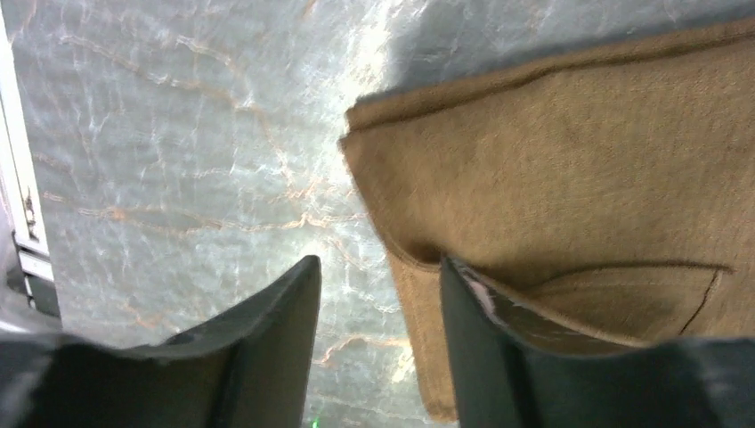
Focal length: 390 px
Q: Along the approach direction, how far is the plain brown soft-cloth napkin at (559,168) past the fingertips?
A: 4.4cm.
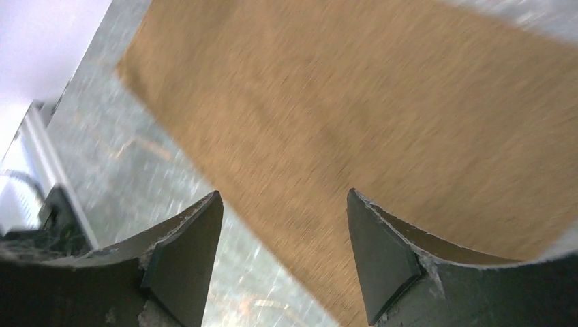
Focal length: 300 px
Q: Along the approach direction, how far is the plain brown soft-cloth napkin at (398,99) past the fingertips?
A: 9.6cm.
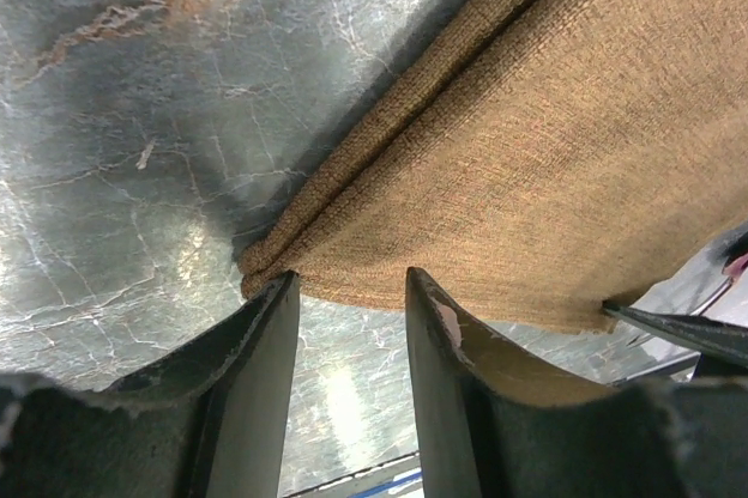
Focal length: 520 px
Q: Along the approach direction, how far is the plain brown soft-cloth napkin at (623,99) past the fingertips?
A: 3.5cm.
